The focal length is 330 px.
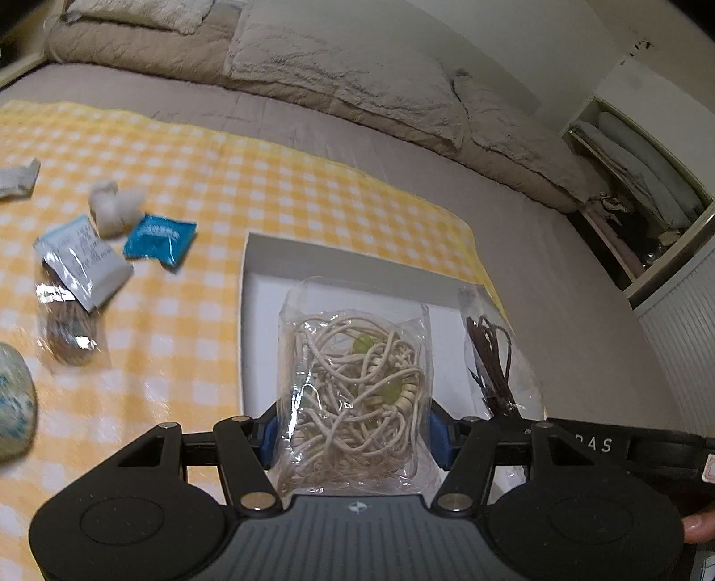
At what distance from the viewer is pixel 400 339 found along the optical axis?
0.143 metres

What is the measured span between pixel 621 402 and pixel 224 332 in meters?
0.789

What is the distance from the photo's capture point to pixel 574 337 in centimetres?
60.8

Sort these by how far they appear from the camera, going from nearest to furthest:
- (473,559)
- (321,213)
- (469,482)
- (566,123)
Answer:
(473,559)
(469,482)
(321,213)
(566,123)

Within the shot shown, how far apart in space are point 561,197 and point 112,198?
1.455 meters

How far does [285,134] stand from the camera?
1.787ft

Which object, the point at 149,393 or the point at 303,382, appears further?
the point at 149,393

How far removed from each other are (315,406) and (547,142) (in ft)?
4.680

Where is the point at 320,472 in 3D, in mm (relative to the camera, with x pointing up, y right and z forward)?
(-54, -14, 115)

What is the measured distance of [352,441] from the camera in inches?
4.66

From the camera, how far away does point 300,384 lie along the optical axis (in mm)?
129

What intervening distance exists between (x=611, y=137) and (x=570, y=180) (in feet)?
1.379

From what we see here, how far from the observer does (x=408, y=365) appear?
0.135 meters

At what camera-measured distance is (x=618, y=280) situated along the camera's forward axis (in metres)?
1.061

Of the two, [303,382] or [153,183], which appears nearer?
[303,382]

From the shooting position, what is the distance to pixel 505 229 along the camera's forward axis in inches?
30.16

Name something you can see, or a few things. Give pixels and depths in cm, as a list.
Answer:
- yellow checked cloth (268,179): 43.4 cm

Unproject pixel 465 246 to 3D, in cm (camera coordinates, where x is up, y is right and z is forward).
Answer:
(14.8, 20.3, 58.9)
